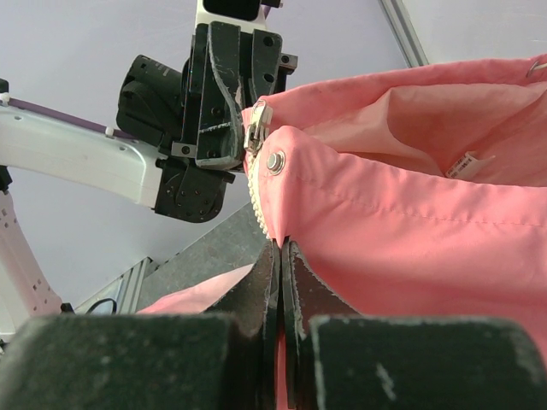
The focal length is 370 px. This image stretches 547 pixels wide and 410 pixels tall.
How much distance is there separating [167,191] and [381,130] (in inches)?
9.02

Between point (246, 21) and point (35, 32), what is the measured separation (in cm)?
54.9

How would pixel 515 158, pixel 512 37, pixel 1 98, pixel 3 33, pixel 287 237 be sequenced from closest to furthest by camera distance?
pixel 287 237, pixel 515 158, pixel 1 98, pixel 512 37, pixel 3 33

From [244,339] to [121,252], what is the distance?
2.858ft

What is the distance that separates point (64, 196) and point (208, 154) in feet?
2.081

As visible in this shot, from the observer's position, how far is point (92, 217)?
2.605 feet

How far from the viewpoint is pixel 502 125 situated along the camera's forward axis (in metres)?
0.215

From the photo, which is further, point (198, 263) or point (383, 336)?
point (198, 263)

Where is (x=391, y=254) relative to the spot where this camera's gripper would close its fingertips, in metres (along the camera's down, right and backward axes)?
(0.004, 0.046, -0.005)

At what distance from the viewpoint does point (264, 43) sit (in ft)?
0.870

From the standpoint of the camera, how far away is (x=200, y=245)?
722 millimetres

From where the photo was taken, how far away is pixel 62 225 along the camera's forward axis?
79.2 centimetres

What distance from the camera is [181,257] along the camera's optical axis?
0.732 meters

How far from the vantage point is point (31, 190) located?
0.748 meters

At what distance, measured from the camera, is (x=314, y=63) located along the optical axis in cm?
72.7

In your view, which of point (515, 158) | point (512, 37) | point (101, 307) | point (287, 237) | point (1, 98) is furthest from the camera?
point (101, 307)

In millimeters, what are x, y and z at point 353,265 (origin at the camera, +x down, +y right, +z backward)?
(25, 34, -153)

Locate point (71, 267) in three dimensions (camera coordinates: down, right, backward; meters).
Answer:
(0.141, -0.450, -0.837)

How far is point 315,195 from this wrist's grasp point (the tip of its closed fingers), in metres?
0.026

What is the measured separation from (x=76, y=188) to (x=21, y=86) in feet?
0.674

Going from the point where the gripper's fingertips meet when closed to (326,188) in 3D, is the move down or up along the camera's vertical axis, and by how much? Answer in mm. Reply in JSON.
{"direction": "up", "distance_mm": 24}

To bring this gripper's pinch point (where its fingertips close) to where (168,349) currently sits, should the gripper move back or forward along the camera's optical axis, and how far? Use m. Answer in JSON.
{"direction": "back", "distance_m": 0.117}

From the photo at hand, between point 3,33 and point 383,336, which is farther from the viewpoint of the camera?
point 3,33

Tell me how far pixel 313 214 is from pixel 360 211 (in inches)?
0.83

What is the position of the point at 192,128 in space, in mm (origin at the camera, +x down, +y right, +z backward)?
(-56, -59, -273)

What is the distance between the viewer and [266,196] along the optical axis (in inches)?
6.16

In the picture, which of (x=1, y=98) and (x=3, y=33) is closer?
(x=1, y=98)
